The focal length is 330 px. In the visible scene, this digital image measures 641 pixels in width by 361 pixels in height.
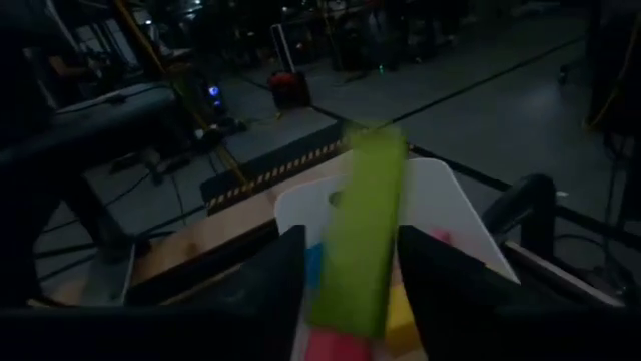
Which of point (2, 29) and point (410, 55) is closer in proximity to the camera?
point (2, 29)

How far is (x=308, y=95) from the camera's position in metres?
3.822

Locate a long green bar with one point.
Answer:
[361, 220]

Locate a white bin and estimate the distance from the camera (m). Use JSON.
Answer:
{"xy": [456, 216], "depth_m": 0.219}

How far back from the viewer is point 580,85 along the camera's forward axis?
2.462 meters

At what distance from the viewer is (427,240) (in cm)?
9.0

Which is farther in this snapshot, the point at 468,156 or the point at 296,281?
the point at 468,156

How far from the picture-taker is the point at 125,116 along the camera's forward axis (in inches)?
19.98

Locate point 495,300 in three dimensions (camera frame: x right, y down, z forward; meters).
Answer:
(0.032, 0.022, 0.060)

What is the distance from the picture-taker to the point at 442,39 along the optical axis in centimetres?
435.4

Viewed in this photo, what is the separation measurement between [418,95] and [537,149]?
1393 mm

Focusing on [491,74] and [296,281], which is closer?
[296,281]

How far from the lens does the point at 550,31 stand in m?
3.768

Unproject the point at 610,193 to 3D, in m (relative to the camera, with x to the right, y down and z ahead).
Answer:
(1.314, 0.051, 1.478)

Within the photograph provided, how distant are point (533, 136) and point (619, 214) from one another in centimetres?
86.4

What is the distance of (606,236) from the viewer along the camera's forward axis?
129.2 centimetres

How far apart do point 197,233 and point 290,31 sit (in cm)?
473.0

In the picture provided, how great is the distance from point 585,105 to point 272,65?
148.97 inches

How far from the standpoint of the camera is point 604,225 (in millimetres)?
1344
